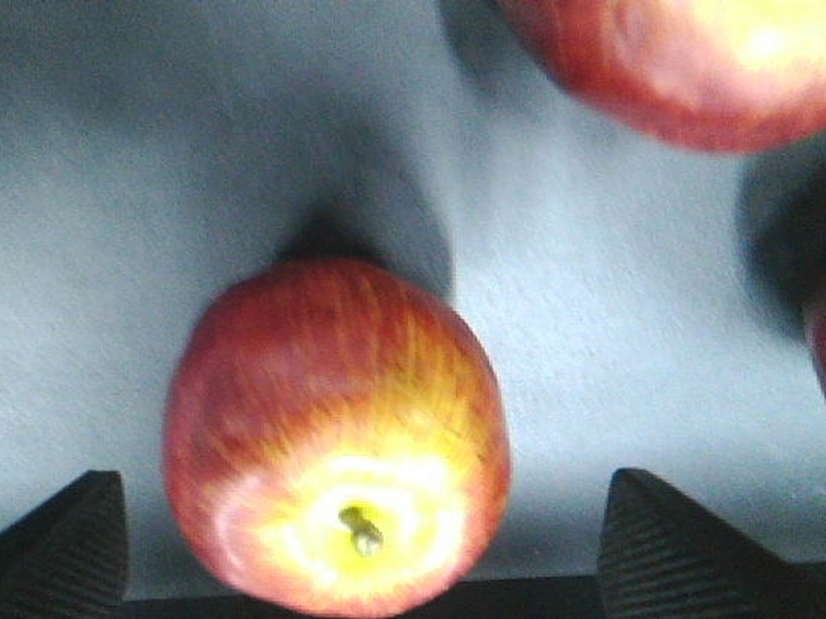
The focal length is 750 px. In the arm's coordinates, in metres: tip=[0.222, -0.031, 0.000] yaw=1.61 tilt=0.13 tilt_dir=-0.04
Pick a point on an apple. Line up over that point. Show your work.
Apple: at (322, 421)
Spot straight below the gripper: (365, 460)
Gap right in the picture ≈ -0.008 m
Gap up in the picture ≈ 0.005 m
Picture right, in the arm's axes = (cos(yaw), sin(yaw)) = (cos(1.61), sin(1.61)) = (-0.039, 0.999)
Picture up, in the arm's axes = (-sin(yaw), cos(yaw)) = (-0.999, -0.039)
Move = gap right * picture right + gap up * picture up = -0.008 * (-0.039, 0.999) + 0.005 * (-0.999, -0.039) = (-0.005, -0.008) m
Target = tip + move = (0.222, -0.031) + (-0.005, -0.008) = (0.217, -0.039) m
Length of the move = sqrt((-0.005)^2 + (-0.008)^2) = 0.009 m
Lined up already (within 0.02 m)? 0.009 < 0.02, so yes
